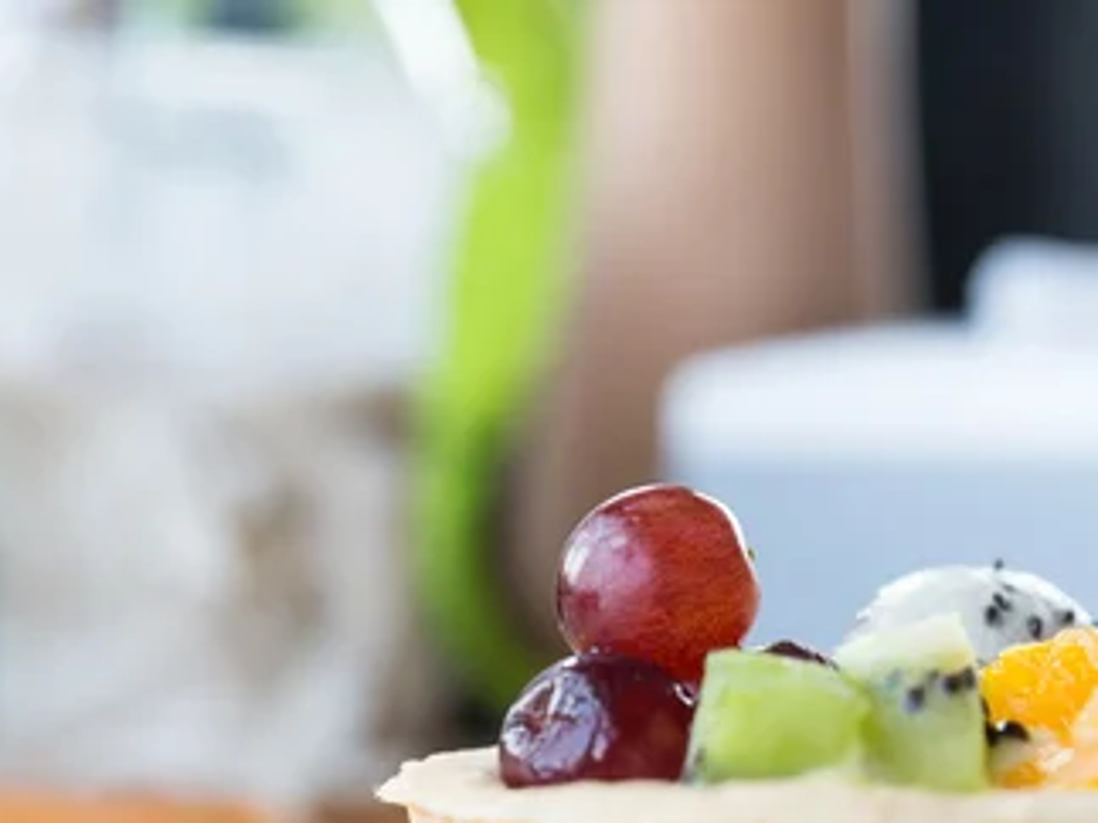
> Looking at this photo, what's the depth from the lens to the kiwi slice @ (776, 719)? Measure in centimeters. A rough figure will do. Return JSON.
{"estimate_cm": 42}
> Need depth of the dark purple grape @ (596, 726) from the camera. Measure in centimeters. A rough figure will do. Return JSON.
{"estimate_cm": 43}
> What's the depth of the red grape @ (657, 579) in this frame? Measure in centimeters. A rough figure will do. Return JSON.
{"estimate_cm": 44}
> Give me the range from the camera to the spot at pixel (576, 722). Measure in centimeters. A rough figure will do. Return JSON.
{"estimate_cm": 43}
